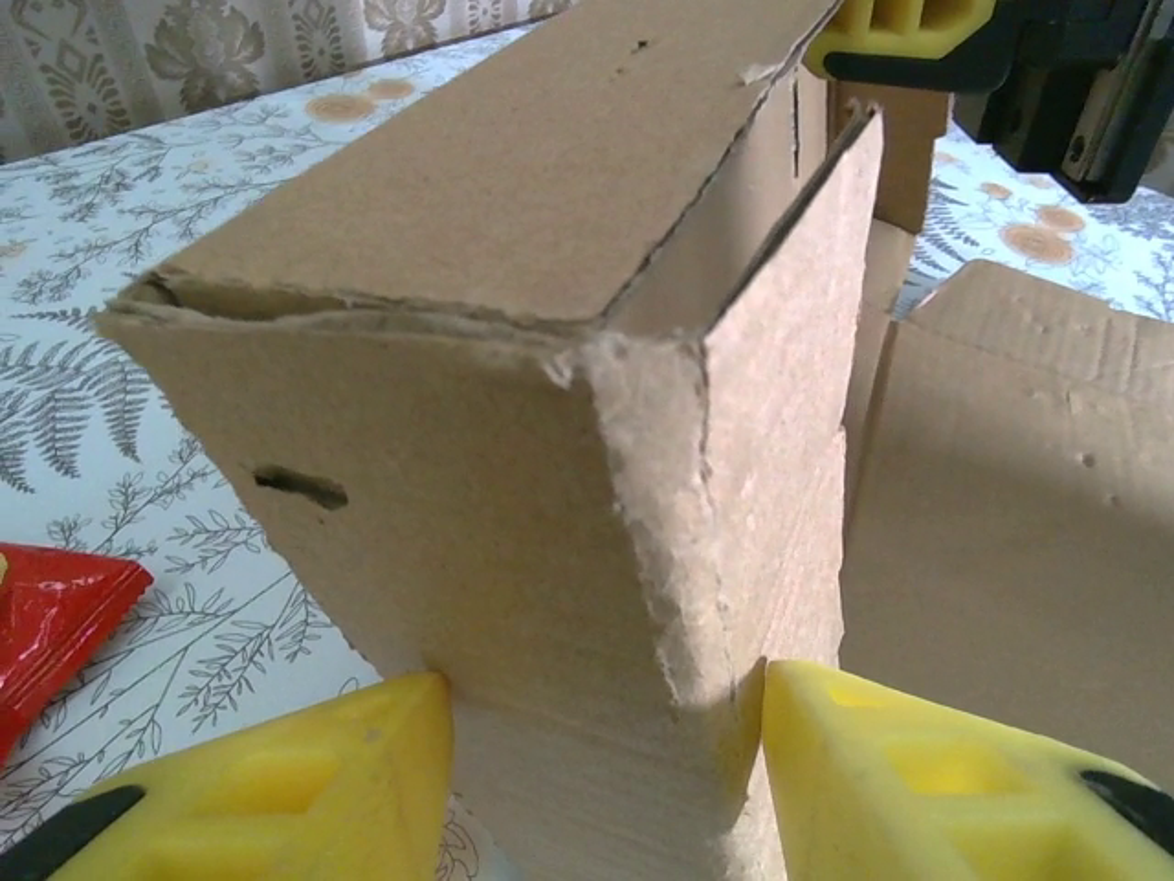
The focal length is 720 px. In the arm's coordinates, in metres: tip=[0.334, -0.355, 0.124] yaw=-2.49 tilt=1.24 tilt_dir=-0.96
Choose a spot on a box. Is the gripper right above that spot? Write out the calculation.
Box: at (510, 368)
Going straight down, the gripper lands at: (607, 703)
Gap right in the picture ≈ -0.012 m
Gap up in the picture ≈ -0.004 m
Picture right, in the arm's axes = (cos(yaw), sin(yaw)) = (cos(-2.49), sin(-2.49)) = (-0.795, -0.606)
Picture up, in the arm's axes = (-sin(yaw), cos(yaw)) = (0.606, -0.795)
Move = gap right * picture right + gap up * picture up = -0.012 * (-0.795, -0.606) + (-0.004) * (0.606, -0.795) = (0.007, 0.010) m
New position = tip + move = (0.334, -0.355) + (0.007, 0.010) = (0.341, -0.345) m
Distance to move = sqrt(0.007^2 + 0.010^2) = 0.012 m
Lined up (within 0.02 m)? 0.012 < 0.02, so yes
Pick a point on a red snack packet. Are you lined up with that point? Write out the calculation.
Red snack packet: at (63, 597)
Going straight down, the gripper lands at: (607, 703)
Gap right in the picture ≈ -0.131 m
Gap up in the picture ≈ 0.059 m
Picture right, in the arm's axes = (cos(yaw), sin(yaw)) = (cos(-2.49), sin(-2.49)) = (-0.795, -0.606)
Picture up, in the arm's axes = (-sin(yaw), cos(yaw)) = (0.606, -0.795)
Move = gap right * picture right + gap up * picture up = -0.131 * (-0.795, -0.606) + 0.059 * (0.606, -0.795) = (0.140, 0.032) m
New position = tip + move = (0.334, -0.355) + (0.140, 0.032) = (0.474, -0.323) m
Distance to move = sqrt(0.140^2 + 0.032^2) = 0.144 m
Lined up (within 0.02 m)? 0.144 >= 0.02, so no
